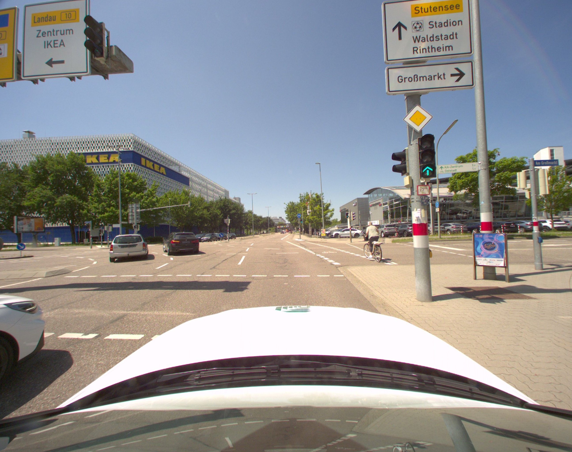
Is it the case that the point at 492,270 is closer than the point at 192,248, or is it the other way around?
the point at 492,270

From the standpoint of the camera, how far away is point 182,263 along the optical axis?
32.1ft

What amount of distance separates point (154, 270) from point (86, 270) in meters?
3.07

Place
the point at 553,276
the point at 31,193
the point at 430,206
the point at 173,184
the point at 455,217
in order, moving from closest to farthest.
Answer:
the point at 553,276 → the point at 430,206 → the point at 455,217 → the point at 31,193 → the point at 173,184

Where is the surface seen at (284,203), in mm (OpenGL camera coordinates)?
(-1691, 6377, -65716)

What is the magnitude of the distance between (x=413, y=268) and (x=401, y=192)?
133 ft

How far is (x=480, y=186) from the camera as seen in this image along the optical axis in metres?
17.4

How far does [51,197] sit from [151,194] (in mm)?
15819

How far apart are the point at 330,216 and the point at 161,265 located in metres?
24.3

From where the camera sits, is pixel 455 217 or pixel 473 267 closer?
pixel 473 267

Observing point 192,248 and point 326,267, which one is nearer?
point 326,267

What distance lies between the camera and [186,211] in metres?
50.5

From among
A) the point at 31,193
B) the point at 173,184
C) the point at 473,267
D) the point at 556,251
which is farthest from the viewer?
the point at 173,184

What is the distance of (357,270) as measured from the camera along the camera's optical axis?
7297 mm

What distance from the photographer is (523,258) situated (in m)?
8.70

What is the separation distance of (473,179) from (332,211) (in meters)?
16.1

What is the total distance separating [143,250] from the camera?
11334 mm

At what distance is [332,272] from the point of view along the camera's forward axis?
7.20m

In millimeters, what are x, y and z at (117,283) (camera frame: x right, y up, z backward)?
(-5086, -1705, -6302)

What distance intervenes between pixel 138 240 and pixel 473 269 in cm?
1469

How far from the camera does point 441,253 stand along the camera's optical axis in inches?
438

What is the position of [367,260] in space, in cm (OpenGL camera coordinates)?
(342, -155, -948)

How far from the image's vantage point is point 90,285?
6100 mm
